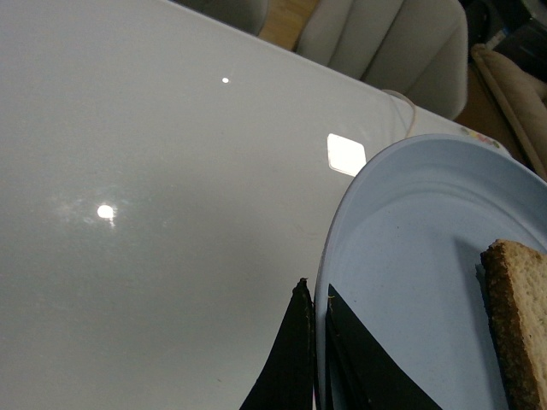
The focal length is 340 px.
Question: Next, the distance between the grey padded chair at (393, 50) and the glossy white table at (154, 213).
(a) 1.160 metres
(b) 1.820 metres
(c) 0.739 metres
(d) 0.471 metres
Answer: c

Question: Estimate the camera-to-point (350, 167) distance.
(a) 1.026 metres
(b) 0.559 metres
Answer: b

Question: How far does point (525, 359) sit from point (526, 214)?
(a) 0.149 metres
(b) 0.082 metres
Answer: b

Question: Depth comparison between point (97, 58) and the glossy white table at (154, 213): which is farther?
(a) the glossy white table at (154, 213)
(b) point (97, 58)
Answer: b

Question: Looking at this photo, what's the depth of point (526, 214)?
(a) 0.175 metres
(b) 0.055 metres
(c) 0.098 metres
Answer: a

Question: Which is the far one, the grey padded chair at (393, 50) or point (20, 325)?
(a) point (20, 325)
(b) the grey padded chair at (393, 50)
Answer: b

